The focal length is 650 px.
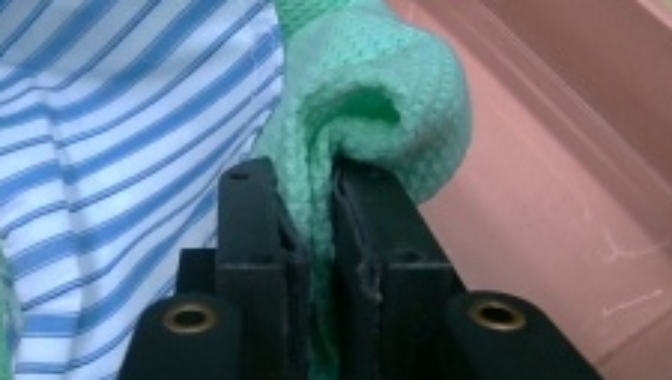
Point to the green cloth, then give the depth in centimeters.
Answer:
[377,100], 10.2 centimeters

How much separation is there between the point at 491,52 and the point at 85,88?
185mm

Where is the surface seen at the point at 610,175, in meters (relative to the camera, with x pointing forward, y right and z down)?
(0.255, 0.100, -0.006)

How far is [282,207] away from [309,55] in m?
0.032

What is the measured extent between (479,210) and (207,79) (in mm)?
135

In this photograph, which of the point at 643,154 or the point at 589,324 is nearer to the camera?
the point at 589,324

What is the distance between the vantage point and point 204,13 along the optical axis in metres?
0.133

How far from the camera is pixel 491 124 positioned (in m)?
0.262

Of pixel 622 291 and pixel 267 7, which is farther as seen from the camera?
pixel 622 291

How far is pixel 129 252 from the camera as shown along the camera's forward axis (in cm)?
12.8

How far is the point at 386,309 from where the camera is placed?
7.7 cm

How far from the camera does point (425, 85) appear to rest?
0.100 m

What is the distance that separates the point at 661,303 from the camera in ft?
0.765

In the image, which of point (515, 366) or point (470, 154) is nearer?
point (515, 366)

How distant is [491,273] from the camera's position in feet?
0.760

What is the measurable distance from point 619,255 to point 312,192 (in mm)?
174

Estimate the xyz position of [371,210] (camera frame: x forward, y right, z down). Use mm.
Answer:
(88, 4, 3)

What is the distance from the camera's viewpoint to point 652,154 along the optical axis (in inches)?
10.03
